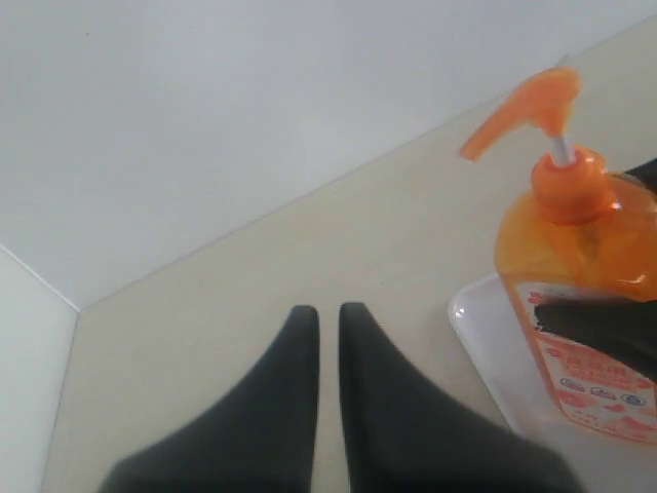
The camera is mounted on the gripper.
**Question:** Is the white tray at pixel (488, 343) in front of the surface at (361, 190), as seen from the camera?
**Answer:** yes

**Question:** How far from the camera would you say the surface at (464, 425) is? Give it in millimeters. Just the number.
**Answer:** 65

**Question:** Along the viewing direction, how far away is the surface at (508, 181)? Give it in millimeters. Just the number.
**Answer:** 611

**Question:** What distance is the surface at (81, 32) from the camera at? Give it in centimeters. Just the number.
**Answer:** 54.0

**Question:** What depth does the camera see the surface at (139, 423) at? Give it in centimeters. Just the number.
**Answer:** 58.0

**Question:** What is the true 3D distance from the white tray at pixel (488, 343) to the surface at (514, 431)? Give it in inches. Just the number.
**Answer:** 3.3

